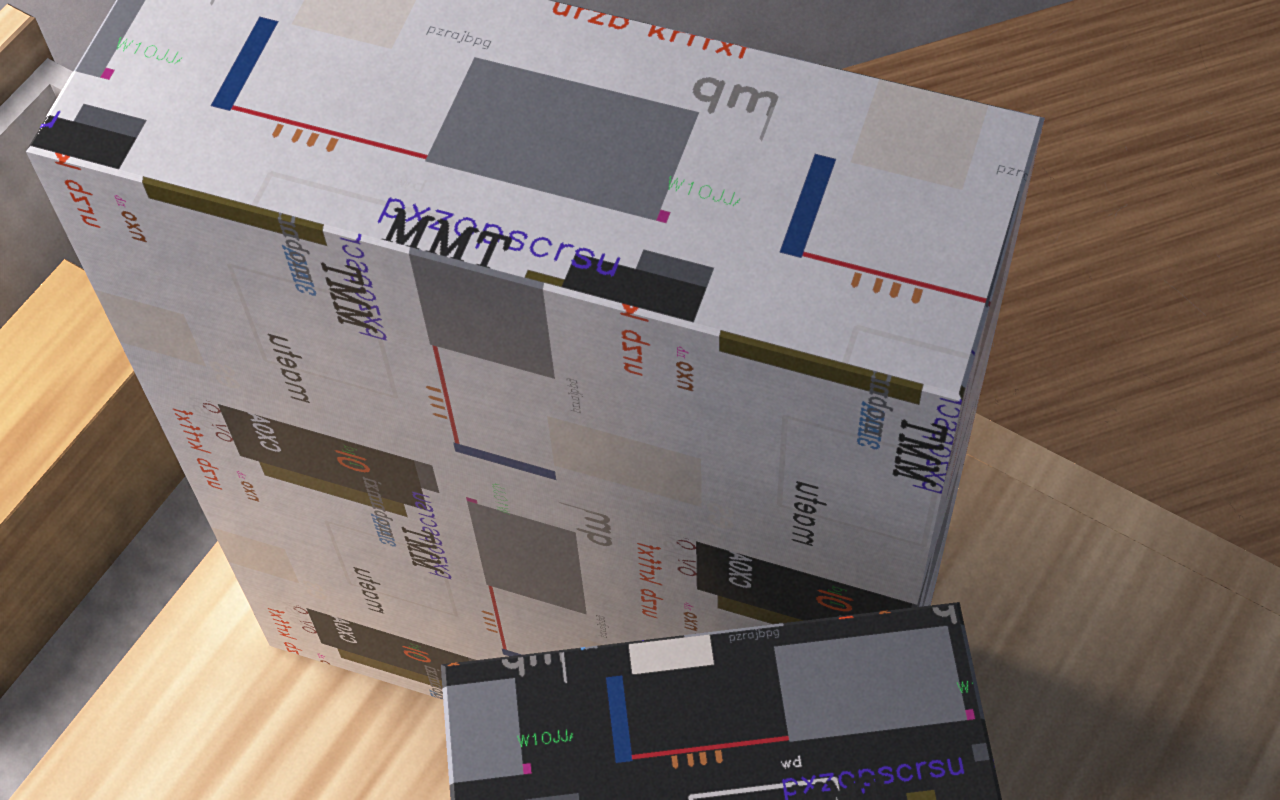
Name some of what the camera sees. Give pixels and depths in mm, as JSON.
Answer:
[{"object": "box", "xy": [537, 314], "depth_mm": 330}]

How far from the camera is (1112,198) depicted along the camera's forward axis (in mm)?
1046

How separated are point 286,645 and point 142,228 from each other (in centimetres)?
19.6

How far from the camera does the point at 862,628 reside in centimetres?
34.0

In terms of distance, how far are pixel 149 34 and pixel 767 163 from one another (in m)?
0.112

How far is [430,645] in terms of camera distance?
19.10 inches

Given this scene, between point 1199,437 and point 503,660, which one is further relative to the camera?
point 1199,437

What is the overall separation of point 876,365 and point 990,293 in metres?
0.023

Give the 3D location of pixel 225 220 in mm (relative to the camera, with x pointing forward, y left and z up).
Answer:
(337, 70, 30)

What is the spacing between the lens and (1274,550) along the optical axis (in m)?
0.943

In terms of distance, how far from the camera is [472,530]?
416mm

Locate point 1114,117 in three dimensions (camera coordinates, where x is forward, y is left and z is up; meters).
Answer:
(1.073, -0.255, 0.152)

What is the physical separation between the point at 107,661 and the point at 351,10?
362mm

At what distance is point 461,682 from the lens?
338 mm

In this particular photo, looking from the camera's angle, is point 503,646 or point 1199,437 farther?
point 1199,437

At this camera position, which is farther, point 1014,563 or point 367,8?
point 1014,563

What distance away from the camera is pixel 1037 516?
53.9 centimetres

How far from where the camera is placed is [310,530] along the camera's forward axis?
1.463ft
